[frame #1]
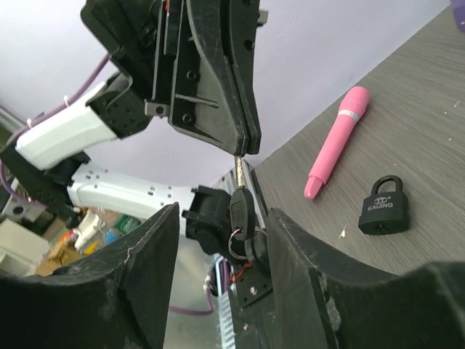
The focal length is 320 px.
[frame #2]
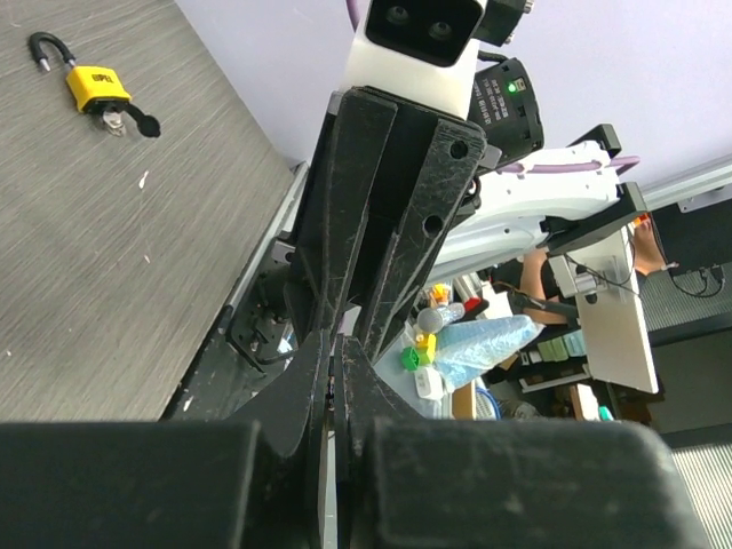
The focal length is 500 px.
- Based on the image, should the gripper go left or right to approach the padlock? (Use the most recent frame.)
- left
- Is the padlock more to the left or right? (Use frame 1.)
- right
